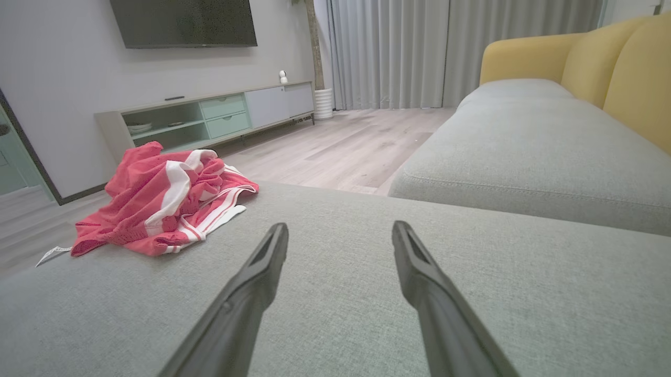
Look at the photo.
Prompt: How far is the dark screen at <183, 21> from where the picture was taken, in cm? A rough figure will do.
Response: 201cm.

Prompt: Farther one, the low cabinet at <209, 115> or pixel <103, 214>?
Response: The low cabinet at <209, 115>.

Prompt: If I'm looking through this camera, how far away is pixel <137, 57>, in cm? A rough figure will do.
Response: 185cm.

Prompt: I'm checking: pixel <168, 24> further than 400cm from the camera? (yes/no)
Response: No.

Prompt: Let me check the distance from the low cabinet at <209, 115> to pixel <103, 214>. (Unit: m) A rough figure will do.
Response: 2.00m.

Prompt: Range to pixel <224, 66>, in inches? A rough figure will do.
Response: 96in.

